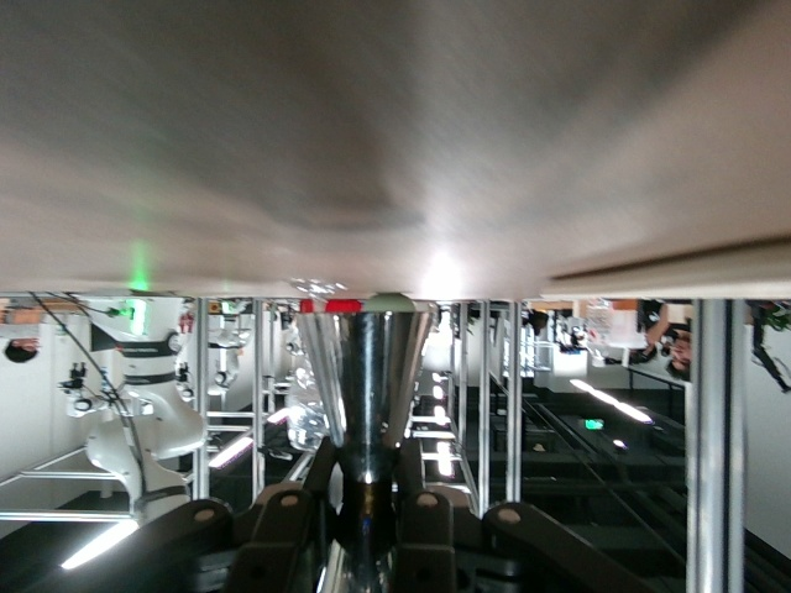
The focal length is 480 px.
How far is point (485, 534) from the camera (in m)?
0.109
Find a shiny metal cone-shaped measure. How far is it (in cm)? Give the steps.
Location: (363, 355)
Edge pixels: (364, 313), (364, 481)
Apparent span = 481 − 313 = 168 px
Actual span ≈ 4.7 cm
Distance = focal length × actual span / apparent span = 480 × 4.7 / 168 = 13.4 cm
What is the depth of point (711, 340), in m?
0.544
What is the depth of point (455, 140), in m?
0.067
